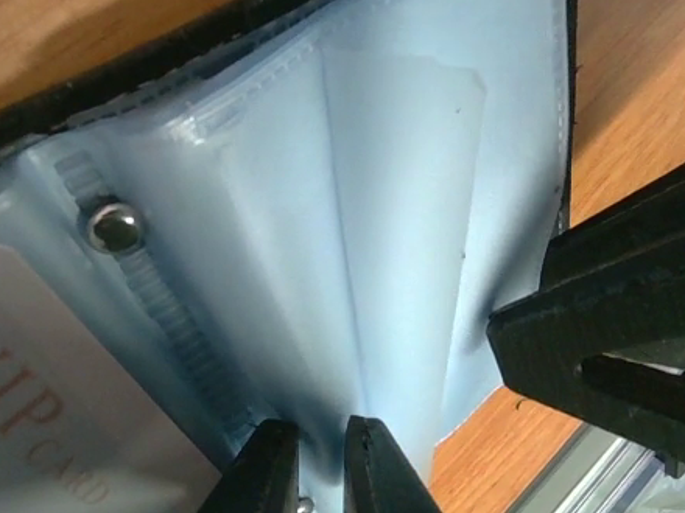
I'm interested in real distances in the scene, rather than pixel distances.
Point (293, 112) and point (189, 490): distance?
Somewhere around 2.2 inches.

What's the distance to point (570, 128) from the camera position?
About 4.7 inches.

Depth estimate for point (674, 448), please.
It's about 3.6 inches away.

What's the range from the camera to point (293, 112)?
Approximately 2.7 inches.

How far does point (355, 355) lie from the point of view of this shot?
Point (355, 355) sits about 3.7 inches away.

